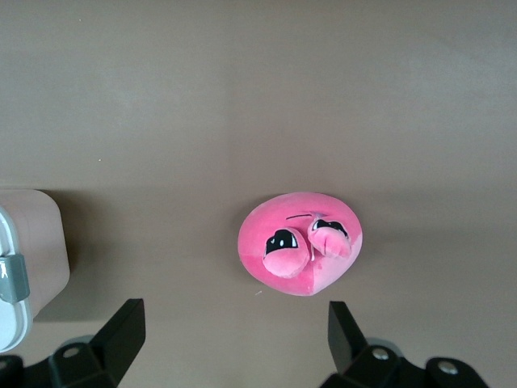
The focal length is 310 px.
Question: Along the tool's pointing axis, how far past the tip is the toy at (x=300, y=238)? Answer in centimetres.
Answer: That'd be 20.8 cm.

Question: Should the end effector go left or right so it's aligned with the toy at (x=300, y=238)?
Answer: Right for the toy at (x=300, y=238).

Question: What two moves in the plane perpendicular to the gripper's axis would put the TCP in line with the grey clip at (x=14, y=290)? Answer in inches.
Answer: Shift 12.5 in left and 3.8 in down.

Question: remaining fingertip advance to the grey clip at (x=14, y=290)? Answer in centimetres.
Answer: Something like 24.7 cm.

